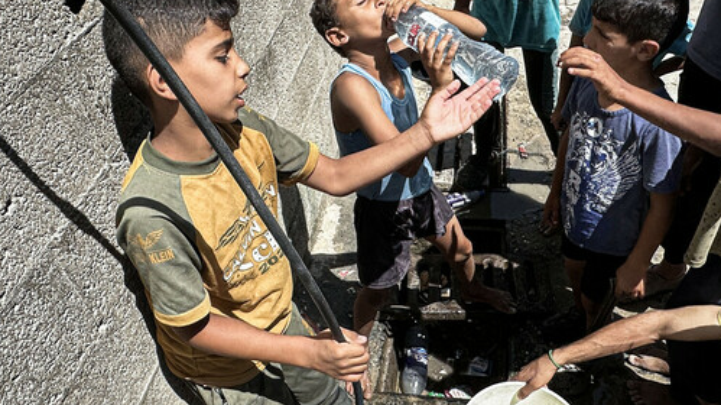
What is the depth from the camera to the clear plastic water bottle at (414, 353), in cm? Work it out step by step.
Edges: (418, 320), (413, 395)
Actual size across the line of sight ≈ 35.2 cm
Size in the image = √((418 − 413)² + (395 − 320)²) = 75 px
Focal length ≈ 660 px
Distance = focal length × actual size ÷ size in the image = 660 × 35.2 ÷ 75 = 309.8 cm
